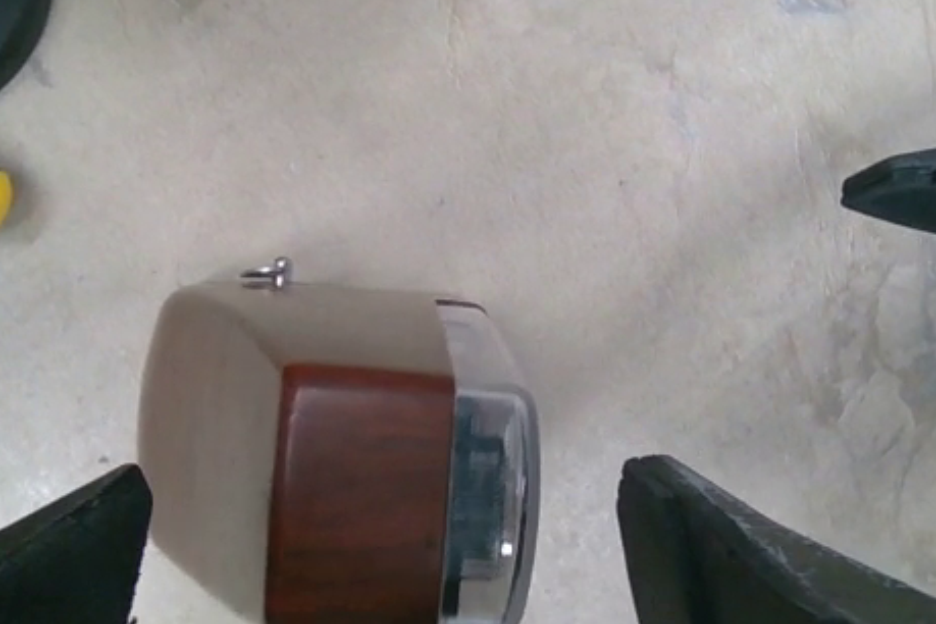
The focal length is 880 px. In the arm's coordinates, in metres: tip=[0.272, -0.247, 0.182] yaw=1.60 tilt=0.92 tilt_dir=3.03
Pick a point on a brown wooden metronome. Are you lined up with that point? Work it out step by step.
Brown wooden metronome: pixel (337, 400)
Going straight down, the gripper lands at: (397, 474)
Offset right in the image ≈ -0.013 m
Offset up in the image ≈ 0.012 m
Image right, in the arm's axes = (cos(yaw), sin(yaw)) = (cos(1.60), sin(1.60)) = (-0.029, 1.000)
Image up, in the arm's axes = (-sin(yaw), cos(yaw)) = (-1.000, -0.029)
Move = offset right * image right + offset up * image up = -0.013 * (-0.029, 1.000) + 0.012 * (-1.000, -0.029) = (-0.012, -0.013) m
Goal = tip + move = (0.272, -0.247) + (-0.012, -0.013) = (0.260, -0.260) m
Length of the move = sqrt((-0.012)^2 + (-0.013)^2) = 0.018 m
Lined up (within 0.02 m)? 0.018 < 0.02, so yes
